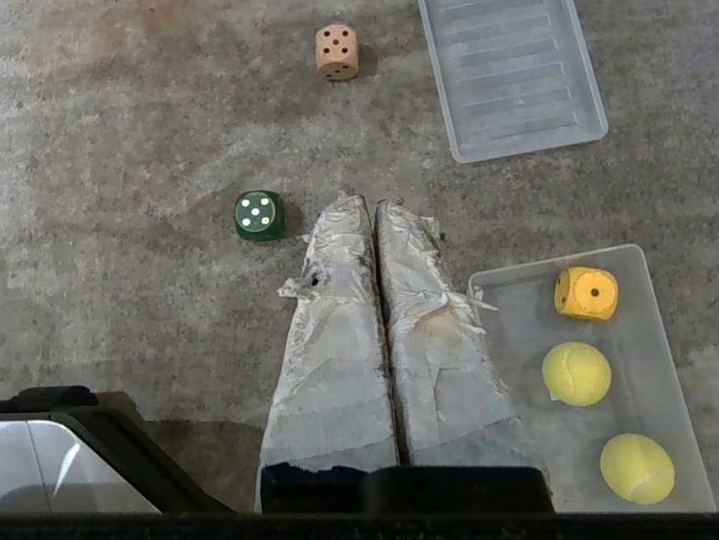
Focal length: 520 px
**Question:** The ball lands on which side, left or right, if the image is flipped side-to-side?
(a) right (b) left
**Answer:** b

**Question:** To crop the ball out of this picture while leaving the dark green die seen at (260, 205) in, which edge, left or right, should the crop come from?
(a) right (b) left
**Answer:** a

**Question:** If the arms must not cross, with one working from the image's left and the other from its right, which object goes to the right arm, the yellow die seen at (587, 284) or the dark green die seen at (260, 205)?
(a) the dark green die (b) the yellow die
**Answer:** b

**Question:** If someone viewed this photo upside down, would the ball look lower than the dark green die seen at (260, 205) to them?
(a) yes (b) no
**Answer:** b

